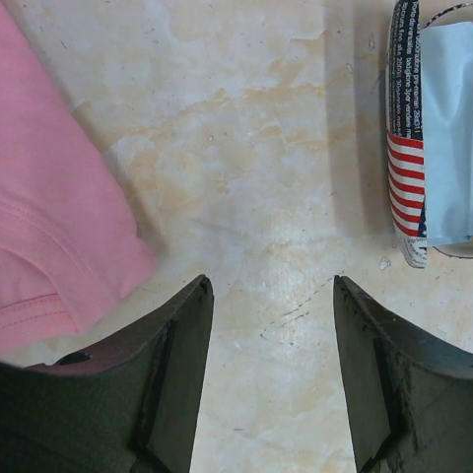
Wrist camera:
Query: Which side of the fingers is the pink cloth at (47, 253) on, and how far over, in cm? Return JSON. Positive means right.
Result: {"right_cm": -10.3}
Query: Sideways, where's the light-blue cloth at (461, 53) compared to the fingertips, in cm? Return JSON. Positive means right.
Result: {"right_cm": 11.4}
Query: How far does the hand need to go straight ahead to be even with the light-blue cloth at (461, 53), in cm? Return JSON.
Result: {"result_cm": 15.6}
